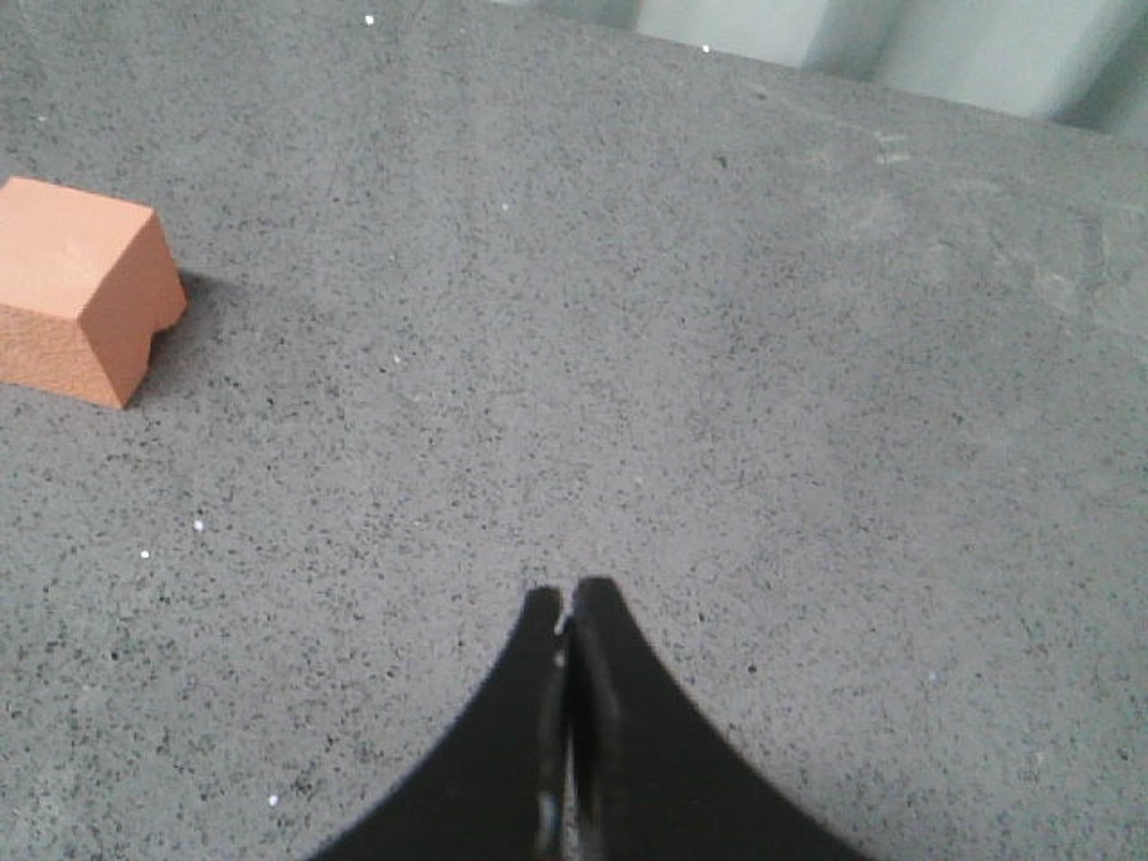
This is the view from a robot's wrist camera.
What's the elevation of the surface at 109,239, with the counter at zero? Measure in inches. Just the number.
2.4
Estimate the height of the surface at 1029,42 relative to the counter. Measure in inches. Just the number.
1.7
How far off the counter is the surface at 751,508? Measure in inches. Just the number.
0.0
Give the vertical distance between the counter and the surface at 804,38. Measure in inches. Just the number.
0.6
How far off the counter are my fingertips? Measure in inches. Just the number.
8.5
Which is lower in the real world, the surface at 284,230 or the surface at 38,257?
surface at 284,230
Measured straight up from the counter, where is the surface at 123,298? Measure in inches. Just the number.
1.8
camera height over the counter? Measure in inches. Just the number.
12.9
